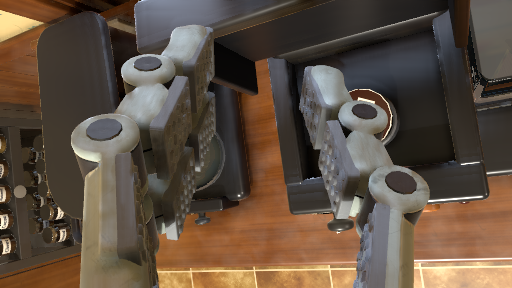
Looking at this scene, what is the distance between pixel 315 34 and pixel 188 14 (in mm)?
122

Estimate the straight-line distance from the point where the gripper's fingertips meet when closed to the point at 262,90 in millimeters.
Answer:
548

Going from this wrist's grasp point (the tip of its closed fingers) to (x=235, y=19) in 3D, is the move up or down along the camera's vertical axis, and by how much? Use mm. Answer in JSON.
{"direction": "up", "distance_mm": 44}

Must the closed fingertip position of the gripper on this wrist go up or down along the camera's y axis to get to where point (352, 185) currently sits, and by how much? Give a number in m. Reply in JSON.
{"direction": "down", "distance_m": 0.028}

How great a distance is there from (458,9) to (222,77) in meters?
0.157

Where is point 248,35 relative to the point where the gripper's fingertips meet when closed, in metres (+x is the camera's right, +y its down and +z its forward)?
(-0.006, -0.061, 0.145)

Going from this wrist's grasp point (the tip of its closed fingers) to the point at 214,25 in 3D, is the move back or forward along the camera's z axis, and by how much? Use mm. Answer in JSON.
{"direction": "forward", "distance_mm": 59}

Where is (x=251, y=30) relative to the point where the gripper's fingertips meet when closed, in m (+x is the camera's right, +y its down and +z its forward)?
(-0.004, -0.062, 0.137)

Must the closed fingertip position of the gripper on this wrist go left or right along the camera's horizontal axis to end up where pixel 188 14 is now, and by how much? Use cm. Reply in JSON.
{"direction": "left", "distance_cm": 3.6}

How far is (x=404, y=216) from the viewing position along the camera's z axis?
9.8 centimetres

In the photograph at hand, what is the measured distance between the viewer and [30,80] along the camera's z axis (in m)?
1.209

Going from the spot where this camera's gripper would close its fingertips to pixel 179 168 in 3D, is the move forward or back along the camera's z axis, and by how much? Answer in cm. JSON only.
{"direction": "back", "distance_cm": 2.4}

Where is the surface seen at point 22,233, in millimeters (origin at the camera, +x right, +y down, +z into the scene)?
(-785, 301, 1357)

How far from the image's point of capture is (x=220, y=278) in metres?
1.718

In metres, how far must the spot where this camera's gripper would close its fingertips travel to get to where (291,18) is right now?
0.143

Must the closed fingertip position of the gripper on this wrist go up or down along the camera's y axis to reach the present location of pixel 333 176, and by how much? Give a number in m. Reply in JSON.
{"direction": "down", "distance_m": 0.026}

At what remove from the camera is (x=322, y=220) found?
2.101 feet

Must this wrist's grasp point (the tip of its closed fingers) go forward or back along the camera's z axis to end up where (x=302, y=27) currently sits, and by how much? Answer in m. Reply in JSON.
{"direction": "forward", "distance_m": 0.141}

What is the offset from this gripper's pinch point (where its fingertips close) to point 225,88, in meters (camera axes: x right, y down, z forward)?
(-0.051, -0.075, 0.524)
